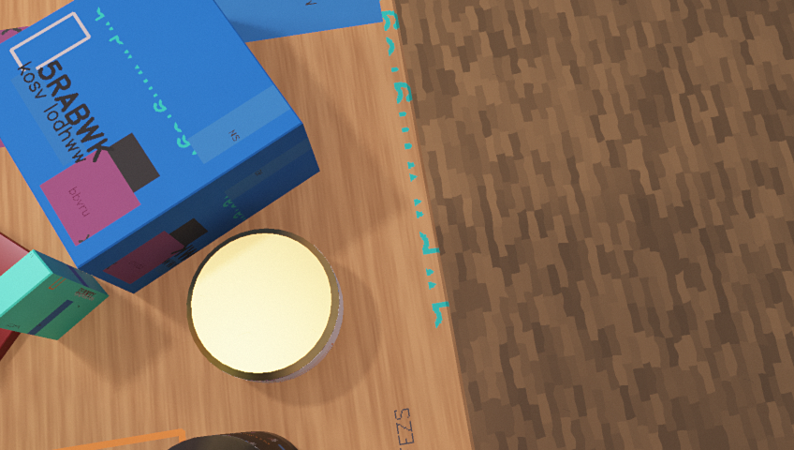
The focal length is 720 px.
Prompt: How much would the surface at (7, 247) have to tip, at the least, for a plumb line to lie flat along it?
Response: roughly 89°

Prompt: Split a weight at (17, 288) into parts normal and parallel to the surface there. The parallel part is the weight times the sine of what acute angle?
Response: roughly 0°

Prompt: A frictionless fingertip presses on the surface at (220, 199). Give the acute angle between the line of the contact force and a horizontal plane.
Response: roughly 0°

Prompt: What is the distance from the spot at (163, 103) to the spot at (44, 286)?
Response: roughly 11 centimetres

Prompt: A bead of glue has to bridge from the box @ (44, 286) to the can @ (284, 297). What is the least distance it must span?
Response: roughly 6 centimetres

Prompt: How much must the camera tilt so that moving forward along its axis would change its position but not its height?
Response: roughly 75°

